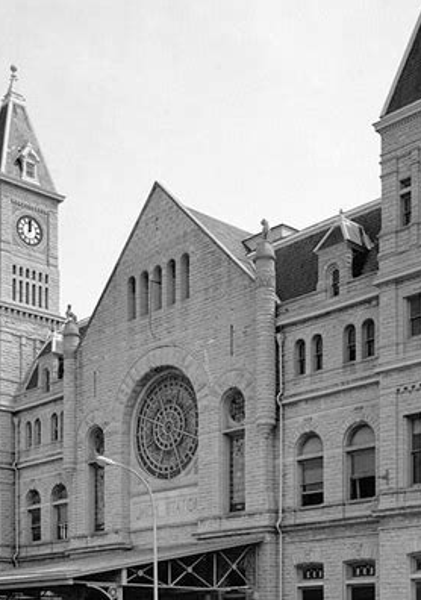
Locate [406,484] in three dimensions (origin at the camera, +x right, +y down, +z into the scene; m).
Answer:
(6.72, 6.30, 40.67)

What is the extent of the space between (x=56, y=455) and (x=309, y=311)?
2080cm

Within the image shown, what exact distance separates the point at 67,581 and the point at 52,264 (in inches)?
1210

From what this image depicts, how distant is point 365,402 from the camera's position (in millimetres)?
43446

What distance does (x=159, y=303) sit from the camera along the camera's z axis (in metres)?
53.6

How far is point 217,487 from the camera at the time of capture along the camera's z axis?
48531 mm

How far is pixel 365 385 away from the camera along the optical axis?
43441 mm

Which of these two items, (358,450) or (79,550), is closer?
(358,450)

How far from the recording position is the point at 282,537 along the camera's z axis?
45826 millimetres

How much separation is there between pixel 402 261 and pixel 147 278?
15659 millimetres

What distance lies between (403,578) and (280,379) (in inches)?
400

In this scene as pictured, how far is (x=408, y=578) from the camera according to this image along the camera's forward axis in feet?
131

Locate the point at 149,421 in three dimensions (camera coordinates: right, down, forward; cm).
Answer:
(-280, 556, 5427)

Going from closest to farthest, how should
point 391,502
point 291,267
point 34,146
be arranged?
point 391,502 → point 291,267 → point 34,146

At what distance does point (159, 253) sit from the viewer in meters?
53.8

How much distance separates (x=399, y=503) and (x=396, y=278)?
7856 millimetres

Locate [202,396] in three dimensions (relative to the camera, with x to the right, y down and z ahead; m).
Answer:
(-0.35, 4.02, 49.85)

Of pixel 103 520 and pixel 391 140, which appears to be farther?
pixel 103 520

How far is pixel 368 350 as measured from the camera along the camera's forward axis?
44.0 meters

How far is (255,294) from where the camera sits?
48138 mm

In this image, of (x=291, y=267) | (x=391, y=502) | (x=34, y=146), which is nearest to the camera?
(x=391, y=502)

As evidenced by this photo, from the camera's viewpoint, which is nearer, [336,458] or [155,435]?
[336,458]

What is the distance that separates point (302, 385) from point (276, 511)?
5.04m
